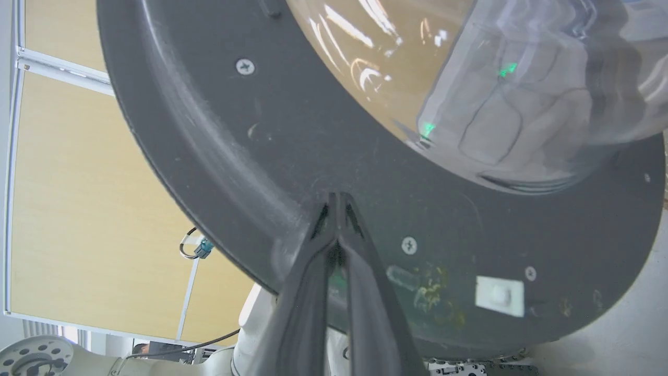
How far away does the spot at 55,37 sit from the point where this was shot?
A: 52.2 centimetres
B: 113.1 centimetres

A: 52.2 centimetres

